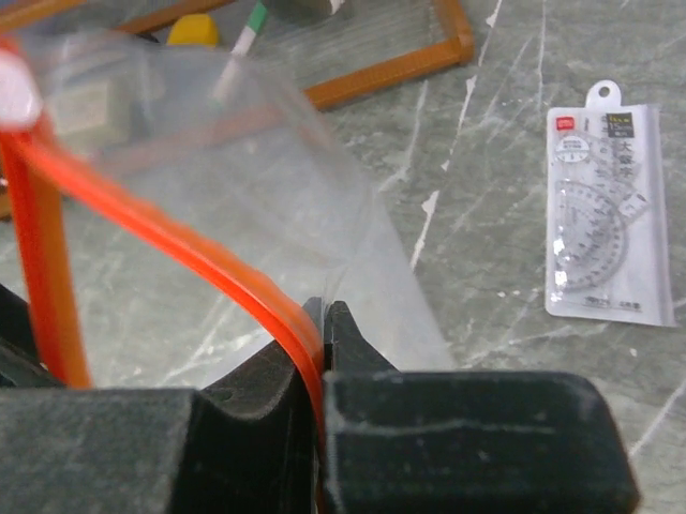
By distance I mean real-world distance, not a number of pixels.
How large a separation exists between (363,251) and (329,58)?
0.668 ft

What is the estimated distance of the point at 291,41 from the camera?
46.6cm

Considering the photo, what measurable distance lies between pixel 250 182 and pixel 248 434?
1.133 ft

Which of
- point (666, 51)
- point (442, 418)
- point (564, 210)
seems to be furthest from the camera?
point (666, 51)

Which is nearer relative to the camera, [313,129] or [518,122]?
[518,122]

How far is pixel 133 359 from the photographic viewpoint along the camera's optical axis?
1.286 feet

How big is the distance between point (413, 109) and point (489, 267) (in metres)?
0.16

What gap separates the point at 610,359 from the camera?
1.032 feet

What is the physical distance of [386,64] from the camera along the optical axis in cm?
40.7

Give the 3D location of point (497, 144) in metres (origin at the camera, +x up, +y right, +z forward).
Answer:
(0.094, 0.129, 0.384)

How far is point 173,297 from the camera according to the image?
403mm

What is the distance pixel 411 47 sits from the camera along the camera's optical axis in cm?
42.5

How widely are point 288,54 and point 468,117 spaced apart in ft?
0.63

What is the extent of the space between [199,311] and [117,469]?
0.38 metres

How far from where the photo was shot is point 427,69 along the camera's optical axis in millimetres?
401

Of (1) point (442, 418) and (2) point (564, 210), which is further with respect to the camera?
(2) point (564, 210)

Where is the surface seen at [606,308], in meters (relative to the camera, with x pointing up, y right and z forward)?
(-0.036, 0.184, 0.322)

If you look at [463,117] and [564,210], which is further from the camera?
[463,117]

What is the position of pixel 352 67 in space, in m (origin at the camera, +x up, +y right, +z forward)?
(0.179, 0.009, 0.437)

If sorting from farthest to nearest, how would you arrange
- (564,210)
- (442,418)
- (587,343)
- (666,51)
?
(666,51) > (564,210) > (587,343) > (442,418)

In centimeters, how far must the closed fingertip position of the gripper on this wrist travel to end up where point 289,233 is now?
22.9

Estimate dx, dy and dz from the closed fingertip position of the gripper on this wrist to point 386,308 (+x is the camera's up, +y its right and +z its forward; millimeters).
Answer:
(-22, 39, 206)

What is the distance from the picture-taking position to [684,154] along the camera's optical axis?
0.35m

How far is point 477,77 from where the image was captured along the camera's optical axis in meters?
0.41

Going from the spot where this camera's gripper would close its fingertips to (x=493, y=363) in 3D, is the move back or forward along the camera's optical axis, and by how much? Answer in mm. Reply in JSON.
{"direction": "forward", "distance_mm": 181}

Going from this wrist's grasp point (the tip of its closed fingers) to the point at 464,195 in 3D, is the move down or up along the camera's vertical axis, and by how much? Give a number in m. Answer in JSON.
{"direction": "up", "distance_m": 0.068}
